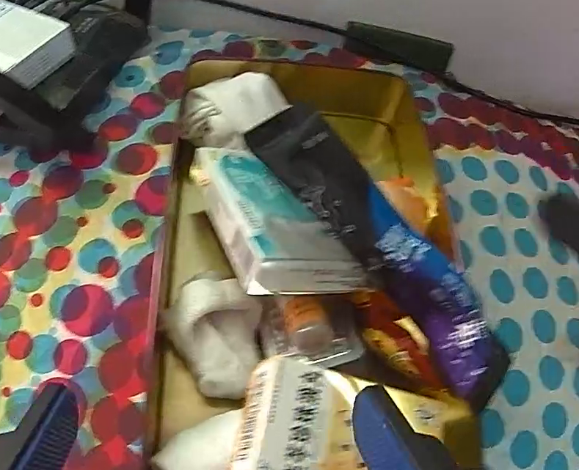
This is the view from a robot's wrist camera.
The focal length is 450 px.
Q: From the camera, how far is the point at x=291, y=207? Measure in cm.
A: 22 centimetres
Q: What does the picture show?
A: An open gold-coloured container holding small boxes, wrappers and white cloth-like items sits on a colourful dotted surface.
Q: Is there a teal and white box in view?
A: Yes, there is a teal and white box in view.
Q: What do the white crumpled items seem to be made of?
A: They seem to be made of soft fabric.
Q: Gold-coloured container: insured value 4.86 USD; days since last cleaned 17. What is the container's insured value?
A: 4.86 USD
Q: What's the straight distance from the point at x=336, y=215 over to the red-and-teal dotted cloth at x=45, y=229? Measure in cm.
A: 19 centimetres
